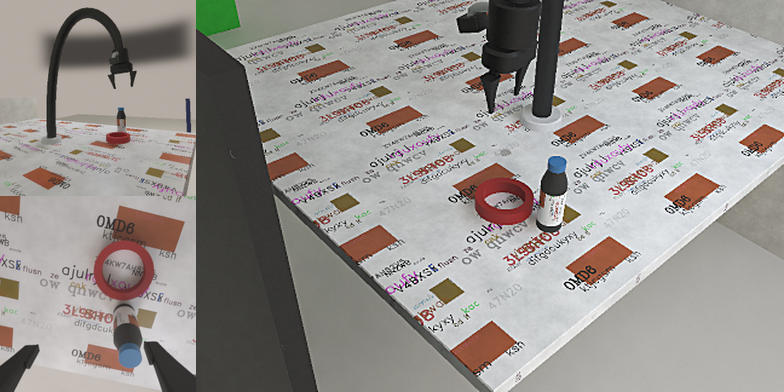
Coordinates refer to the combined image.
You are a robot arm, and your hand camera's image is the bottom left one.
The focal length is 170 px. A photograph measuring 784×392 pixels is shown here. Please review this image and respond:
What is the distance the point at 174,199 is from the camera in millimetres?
275

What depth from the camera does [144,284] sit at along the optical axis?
11.84 inches

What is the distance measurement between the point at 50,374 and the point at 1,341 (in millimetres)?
979

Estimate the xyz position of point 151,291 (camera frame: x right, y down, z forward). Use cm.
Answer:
(10.4, -0.4, 32.9)

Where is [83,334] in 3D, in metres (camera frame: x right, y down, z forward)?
(-0.030, 0.086, 0.371)

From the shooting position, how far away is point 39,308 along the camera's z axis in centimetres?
36.0

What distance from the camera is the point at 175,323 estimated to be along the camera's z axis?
1.134 feet

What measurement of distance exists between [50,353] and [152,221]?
1.118 ft

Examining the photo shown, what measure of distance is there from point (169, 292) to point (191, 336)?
11.2cm

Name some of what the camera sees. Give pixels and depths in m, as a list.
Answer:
- bottle [127, 335]: 0.241 m

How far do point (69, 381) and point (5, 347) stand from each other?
39.29 inches

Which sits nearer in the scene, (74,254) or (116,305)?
(74,254)

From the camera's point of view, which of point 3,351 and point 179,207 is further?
point 3,351

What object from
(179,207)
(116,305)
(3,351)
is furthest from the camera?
(3,351)

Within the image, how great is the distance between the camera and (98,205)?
0.947 ft

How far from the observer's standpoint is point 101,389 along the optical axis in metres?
1.257

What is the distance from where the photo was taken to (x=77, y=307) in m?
0.352

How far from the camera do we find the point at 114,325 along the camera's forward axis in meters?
0.287
